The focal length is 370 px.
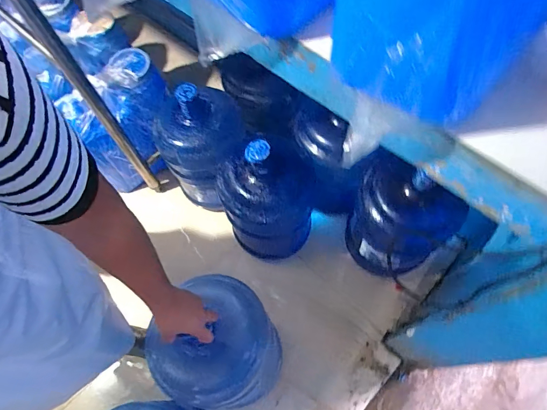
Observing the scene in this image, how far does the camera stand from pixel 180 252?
1.36 m

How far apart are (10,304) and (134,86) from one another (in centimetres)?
69.3

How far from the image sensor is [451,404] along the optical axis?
1.09 m

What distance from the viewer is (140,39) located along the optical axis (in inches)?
69.90

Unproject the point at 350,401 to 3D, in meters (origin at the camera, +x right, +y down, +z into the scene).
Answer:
(0.214, 0.548, 1.060)

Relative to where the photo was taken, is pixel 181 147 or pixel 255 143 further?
pixel 181 147

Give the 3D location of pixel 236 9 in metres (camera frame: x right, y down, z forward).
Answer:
(-0.048, -0.253, 0.478)

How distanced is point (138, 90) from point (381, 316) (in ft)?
3.27

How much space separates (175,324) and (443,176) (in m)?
0.47

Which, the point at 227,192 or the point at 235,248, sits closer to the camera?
the point at 227,192

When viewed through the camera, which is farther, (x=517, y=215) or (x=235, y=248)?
(x=235, y=248)

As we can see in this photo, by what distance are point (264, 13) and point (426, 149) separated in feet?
0.88

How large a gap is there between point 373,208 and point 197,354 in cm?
52.7

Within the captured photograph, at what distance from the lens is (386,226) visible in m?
0.93

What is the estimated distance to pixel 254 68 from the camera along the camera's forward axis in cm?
107.5

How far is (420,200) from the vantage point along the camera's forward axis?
34.51 inches

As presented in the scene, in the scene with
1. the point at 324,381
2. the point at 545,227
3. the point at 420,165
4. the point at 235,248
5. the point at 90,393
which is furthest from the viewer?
the point at 90,393

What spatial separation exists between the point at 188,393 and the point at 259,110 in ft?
2.51

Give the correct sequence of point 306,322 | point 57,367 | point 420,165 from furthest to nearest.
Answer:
point 306,322 > point 57,367 > point 420,165

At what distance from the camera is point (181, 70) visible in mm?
1721

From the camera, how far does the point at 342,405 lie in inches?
41.64

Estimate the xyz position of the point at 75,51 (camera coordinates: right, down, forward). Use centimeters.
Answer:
(-62.2, -48.2, 115.9)

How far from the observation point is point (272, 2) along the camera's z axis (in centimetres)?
46.8
